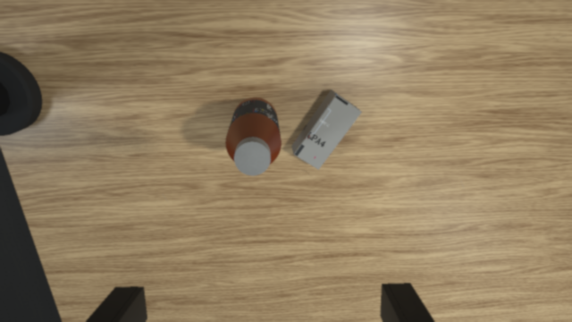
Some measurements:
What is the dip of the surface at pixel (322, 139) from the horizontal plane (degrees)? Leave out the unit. 0
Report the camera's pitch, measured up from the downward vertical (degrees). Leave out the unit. 22
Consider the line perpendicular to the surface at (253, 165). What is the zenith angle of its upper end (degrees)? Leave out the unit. 0
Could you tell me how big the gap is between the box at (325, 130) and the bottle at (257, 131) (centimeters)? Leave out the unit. 3
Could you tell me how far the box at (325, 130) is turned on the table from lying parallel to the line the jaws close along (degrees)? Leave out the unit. 55
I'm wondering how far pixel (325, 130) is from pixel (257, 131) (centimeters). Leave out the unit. 11
